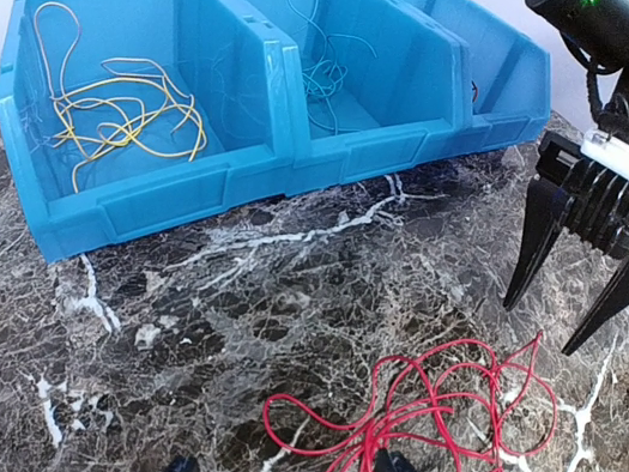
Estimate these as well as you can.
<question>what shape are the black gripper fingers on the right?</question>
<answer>long and tapered to a point</answer>
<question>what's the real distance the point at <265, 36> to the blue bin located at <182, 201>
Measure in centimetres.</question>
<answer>about 10.3 cm</answer>
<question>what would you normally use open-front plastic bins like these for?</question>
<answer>they're normally used for storing and sorting small parts or supplies.</answer>
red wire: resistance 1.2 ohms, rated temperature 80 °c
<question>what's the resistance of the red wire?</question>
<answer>1.2 ohms</answer>
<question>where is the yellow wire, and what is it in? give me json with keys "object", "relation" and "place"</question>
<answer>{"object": "yellow wire", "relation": "in", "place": "left blue bin"}</answer>
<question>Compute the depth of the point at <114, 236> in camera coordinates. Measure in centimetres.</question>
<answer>about 20.8 cm</answer>
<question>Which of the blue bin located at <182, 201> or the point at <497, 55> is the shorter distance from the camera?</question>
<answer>the blue bin located at <182, 201></answer>
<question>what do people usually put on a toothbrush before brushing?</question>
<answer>toothpaste</answer>
